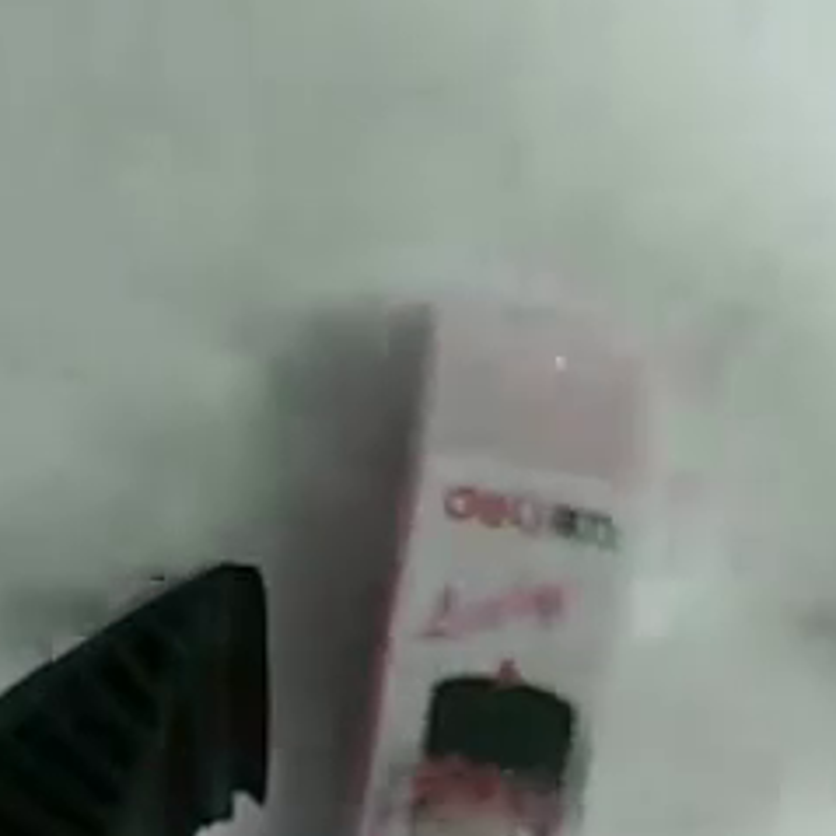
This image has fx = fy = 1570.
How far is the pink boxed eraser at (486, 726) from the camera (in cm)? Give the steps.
Physical size: about 1.7 cm
Opposite edges: (373, 708), (587, 743)
Size in the image = sqrt((587 - 373)^2 + (743 - 708)^2) = 217 px
Depth = focal length * physical size / size in the image = 1570 * 1.7 / 217 = 12.3 cm
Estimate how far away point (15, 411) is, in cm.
12.6
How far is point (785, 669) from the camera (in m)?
0.131
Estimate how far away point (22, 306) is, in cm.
12.4
